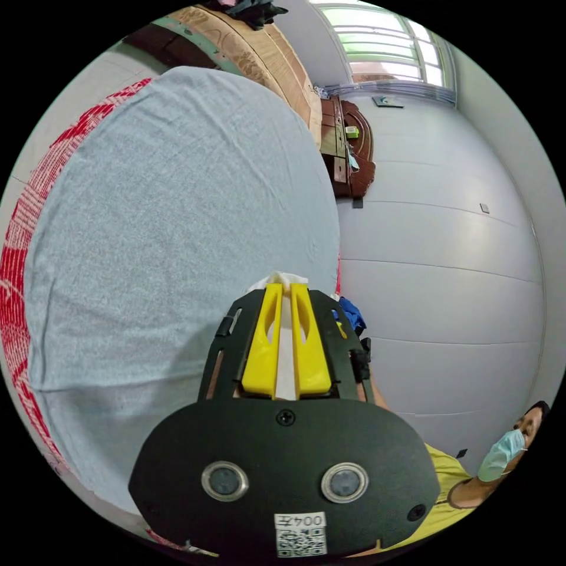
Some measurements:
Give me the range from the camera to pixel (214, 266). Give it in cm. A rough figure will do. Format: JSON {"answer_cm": 13}
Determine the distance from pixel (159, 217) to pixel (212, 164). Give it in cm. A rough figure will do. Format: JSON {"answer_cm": 7}
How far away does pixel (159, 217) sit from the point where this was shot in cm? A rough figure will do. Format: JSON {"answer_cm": 8}
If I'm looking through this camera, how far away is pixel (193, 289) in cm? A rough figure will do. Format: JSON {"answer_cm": 11}
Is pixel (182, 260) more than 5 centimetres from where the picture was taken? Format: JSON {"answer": true}
